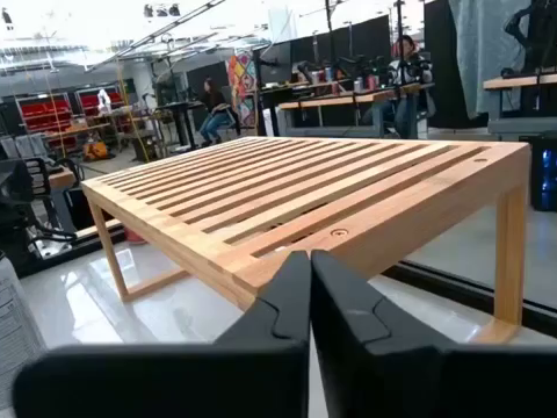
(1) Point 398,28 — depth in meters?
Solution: Estimated at 3.59 m.
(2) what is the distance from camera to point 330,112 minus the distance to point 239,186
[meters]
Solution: Approximately 3.26 m.
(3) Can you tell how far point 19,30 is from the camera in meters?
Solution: Around 3.80 m.
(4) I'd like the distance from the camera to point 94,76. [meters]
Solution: About 4.27 m.
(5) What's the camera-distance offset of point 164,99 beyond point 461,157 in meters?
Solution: Looks like 4.31 m.
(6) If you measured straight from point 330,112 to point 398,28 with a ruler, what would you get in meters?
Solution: Looks like 1.04 m.
